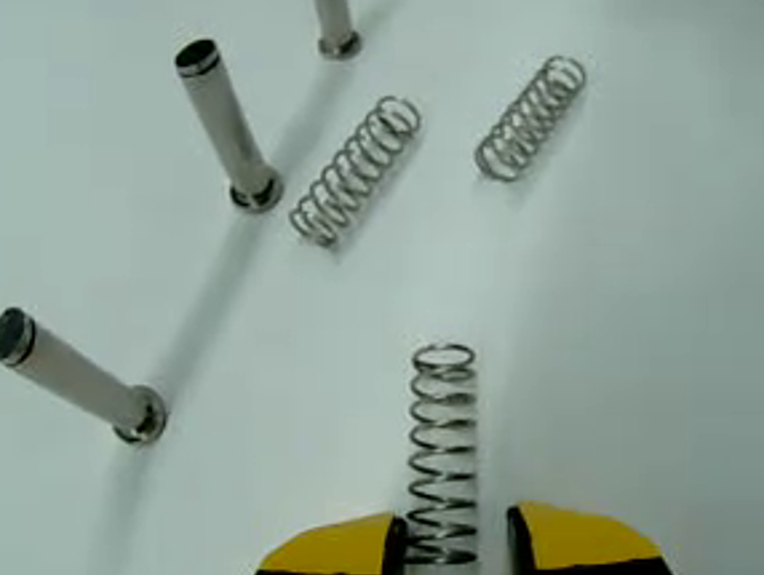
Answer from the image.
How much is the width of the spring at 439,445 in m?
=> 0.016 m.
Depth reading at the spring at 439,445 in m?
=> 0.136 m.
